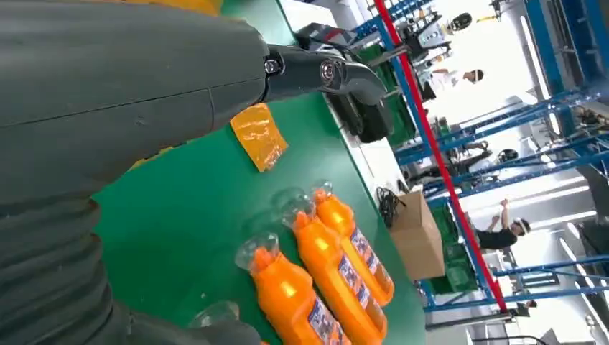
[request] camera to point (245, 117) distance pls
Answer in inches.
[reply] 20.4 in
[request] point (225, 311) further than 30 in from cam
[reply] No
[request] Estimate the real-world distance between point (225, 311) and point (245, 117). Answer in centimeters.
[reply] 31.0 cm
